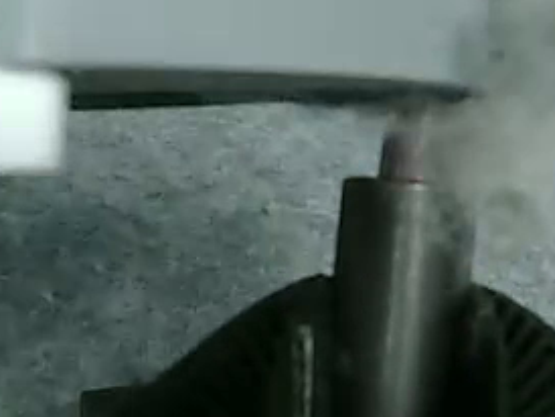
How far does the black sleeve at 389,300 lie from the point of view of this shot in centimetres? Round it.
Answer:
12 cm
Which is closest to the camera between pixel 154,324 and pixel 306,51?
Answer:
pixel 306,51
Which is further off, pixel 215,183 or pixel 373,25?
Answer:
pixel 215,183
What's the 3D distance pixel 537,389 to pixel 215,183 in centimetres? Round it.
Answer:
23 cm
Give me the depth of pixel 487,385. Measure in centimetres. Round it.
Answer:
12 cm
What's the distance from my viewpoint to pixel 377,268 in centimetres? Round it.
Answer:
12 cm
